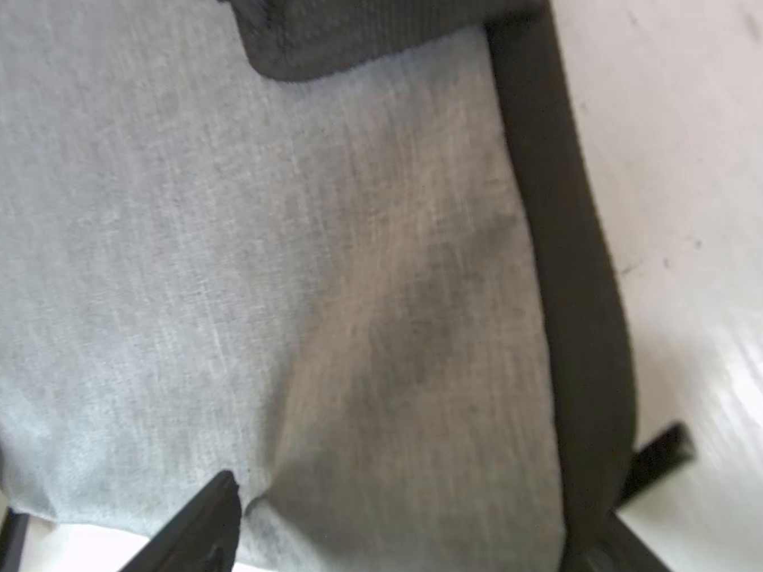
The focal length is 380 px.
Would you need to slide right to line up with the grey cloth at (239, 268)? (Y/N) N
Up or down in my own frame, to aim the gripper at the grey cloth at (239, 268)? up
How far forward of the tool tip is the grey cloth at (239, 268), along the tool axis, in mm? 28mm
